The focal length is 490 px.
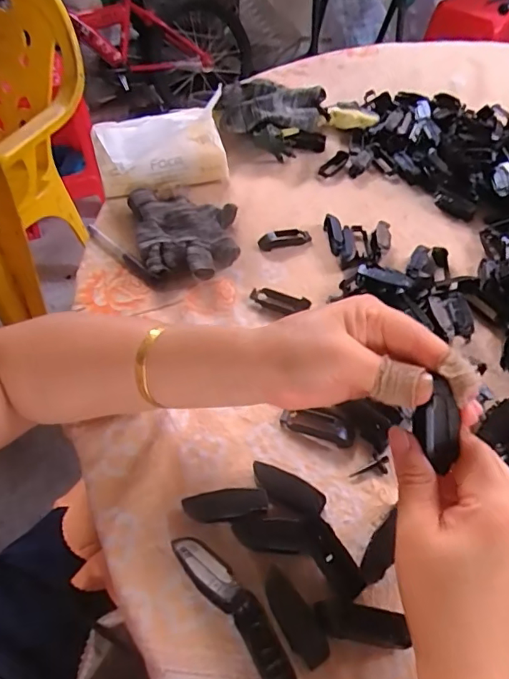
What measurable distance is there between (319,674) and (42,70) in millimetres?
1163

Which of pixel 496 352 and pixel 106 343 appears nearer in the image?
pixel 106 343

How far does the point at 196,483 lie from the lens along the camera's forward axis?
348 mm

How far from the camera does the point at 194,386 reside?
12.29 inches

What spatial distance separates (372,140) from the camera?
61.5 centimetres

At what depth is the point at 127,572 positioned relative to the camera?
0.311m

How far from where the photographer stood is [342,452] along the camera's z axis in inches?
14.36

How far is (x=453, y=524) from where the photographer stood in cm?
23.5

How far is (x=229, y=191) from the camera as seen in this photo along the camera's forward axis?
0.552m

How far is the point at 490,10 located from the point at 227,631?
2127mm

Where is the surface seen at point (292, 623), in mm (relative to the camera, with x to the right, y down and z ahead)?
(23, 168, 295)

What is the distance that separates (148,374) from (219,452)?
0.282 feet

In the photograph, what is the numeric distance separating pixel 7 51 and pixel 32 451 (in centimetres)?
85.1

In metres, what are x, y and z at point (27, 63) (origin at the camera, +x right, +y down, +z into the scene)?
(-0.475, -0.577, 1.028)

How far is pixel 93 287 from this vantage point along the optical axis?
45.6 centimetres

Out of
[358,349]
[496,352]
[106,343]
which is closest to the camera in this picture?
[358,349]

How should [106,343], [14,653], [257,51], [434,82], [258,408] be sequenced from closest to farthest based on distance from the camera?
[106,343], [258,408], [14,653], [434,82], [257,51]

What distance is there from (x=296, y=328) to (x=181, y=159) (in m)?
0.334

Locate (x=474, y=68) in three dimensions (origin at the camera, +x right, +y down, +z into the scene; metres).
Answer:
(0.357, -0.439, 0.781)

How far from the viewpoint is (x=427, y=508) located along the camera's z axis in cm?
24.4

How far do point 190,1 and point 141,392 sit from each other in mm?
1941

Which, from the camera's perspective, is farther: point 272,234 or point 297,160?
point 297,160
